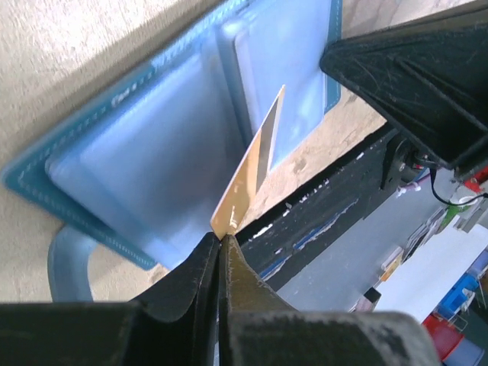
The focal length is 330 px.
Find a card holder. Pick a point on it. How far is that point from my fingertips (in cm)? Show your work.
Where the fingertips would meet: at (220, 239), depth ≈ 14.8 cm
Card holder: at (142, 154), depth ≈ 12.4 cm
Ahead = object depth - fingertip depth = 12.4 - 14.8 = -2.4 cm
Right of the fingertips ≈ -2.9 cm
Down from the fingertips ≈ -3.6 cm
Distance = √(ahead² + right² + down²) = √((-2.4)² + (-2.9)² + (-3.6)²) = 5.2 cm
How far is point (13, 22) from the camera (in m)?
0.09
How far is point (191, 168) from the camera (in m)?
0.15
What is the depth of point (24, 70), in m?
0.09
